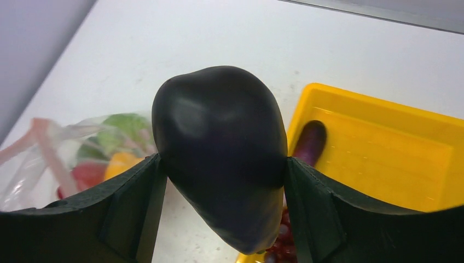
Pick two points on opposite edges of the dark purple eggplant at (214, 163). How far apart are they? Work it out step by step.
True size: about 6.9 cm
Endpoints: (168, 175), (286, 147)
Size in the image = sqrt((286 - 168)^2 + (175 - 147)^2) = 121 px
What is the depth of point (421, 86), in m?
0.39
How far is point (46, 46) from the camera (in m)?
0.63
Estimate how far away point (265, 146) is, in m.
0.12
